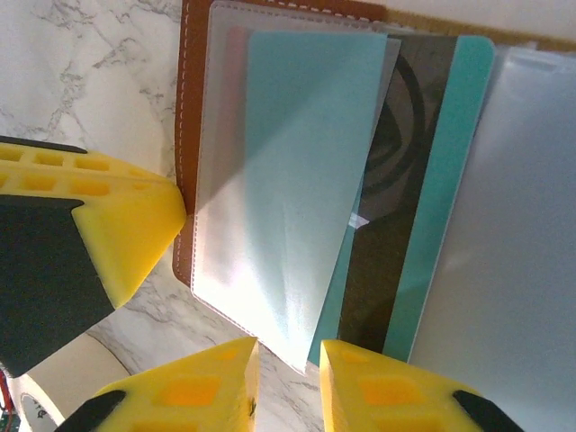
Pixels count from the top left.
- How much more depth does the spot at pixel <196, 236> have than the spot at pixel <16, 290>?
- 0.037 meters
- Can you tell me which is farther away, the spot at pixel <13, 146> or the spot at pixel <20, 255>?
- the spot at pixel <13, 146>
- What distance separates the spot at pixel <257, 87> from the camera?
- 0.094 meters
